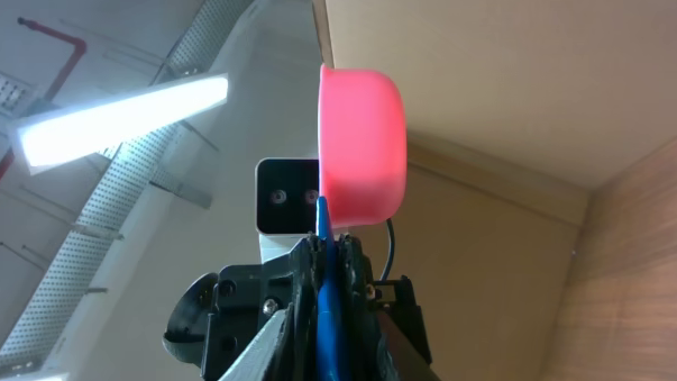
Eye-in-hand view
- Who's closer to the camera, the spot at (641, 18) or the spot at (272, 127)?
A) the spot at (272, 127) B) the spot at (641, 18)
- B
- Who's closer to the camera, the spot at (426, 143) or the spot at (152, 350)?
A) the spot at (426, 143) B) the spot at (152, 350)
- A
- Depth of the spot at (248, 208) from the viewer?
A) 2.30 m B) 3.22 m C) 6.34 m D) 4.52 m
- A
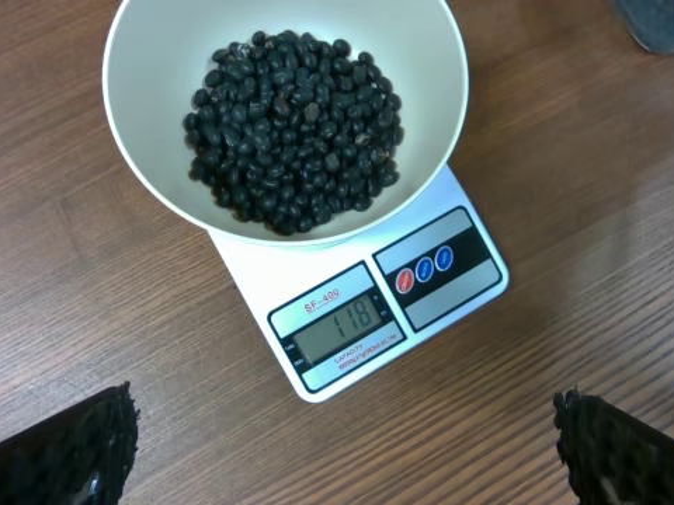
- Who's closer to the camera, the spot at (214, 425) or the spot at (642, 82)?
A) the spot at (214, 425) B) the spot at (642, 82)
- A
- Who's closer to the camera, the spot at (655, 337) or the spot at (236, 139)?
A) the spot at (655, 337) B) the spot at (236, 139)
- B
- Depth of the spot at (503, 201) from the viewer?
A) 0.31 m B) 0.07 m C) 0.15 m D) 0.03 m
- A
